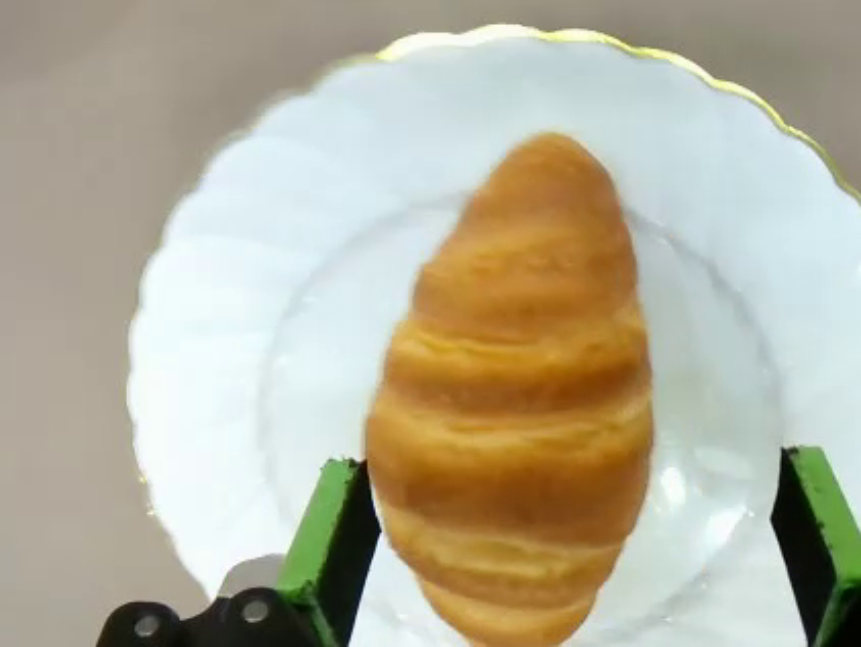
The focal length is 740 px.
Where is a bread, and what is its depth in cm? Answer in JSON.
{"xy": [515, 419], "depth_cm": 15.1}
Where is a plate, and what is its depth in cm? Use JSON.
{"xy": [215, 358], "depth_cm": 18.8}
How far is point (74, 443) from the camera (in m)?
0.210
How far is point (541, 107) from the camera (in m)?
0.166
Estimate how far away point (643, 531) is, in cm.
19.9
